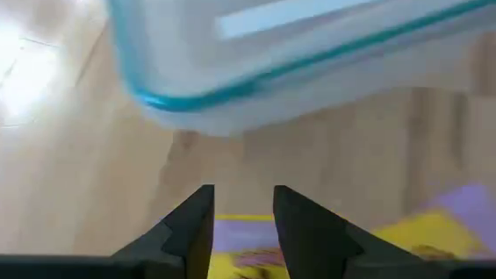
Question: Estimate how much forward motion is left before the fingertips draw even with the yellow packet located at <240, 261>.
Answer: 24 mm

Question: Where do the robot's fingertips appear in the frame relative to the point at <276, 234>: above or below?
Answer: above

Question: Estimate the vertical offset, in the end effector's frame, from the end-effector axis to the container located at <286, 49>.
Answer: up: 53 mm

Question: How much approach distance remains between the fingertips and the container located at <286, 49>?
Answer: 109 mm

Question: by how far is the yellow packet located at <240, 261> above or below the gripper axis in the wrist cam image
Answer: down: 51 mm

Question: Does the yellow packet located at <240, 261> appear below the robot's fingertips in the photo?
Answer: yes

